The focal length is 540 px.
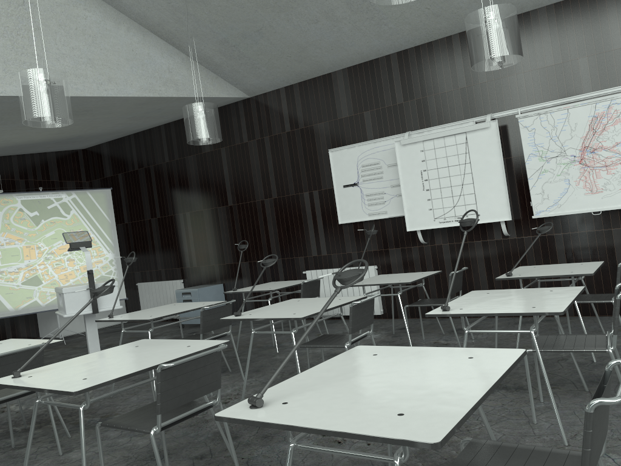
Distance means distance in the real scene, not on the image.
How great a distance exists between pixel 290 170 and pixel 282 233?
35.3 inches

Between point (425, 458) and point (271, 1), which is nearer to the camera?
point (425, 458)

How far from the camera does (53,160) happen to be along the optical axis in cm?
946

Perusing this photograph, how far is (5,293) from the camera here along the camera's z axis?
769cm

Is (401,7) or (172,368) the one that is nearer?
(172,368)

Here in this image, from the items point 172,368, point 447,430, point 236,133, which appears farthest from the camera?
point 236,133

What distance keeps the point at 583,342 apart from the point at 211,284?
632 cm

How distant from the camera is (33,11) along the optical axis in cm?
520

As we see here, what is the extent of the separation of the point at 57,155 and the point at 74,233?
4.60 metres

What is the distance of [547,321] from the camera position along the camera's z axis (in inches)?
219

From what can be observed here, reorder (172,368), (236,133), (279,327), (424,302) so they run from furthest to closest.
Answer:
(236,133)
(279,327)
(424,302)
(172,368)

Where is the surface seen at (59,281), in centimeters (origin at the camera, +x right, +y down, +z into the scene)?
(-377, 73, 808)

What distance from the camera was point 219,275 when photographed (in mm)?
8334

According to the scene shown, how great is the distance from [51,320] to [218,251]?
9.82 feet

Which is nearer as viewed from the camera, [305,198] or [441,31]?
[441,31]

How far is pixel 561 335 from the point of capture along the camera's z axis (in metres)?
3.14

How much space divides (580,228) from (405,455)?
4872 mm

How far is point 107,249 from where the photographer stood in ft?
27.8

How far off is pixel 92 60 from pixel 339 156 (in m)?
3.10

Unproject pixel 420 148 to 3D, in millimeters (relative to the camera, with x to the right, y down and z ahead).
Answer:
(1269, -975, 6199)

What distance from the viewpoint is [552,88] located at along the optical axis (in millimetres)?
5626

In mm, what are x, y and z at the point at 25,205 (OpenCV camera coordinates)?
(-4210, -408, 7953)

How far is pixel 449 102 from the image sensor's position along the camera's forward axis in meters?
6.22
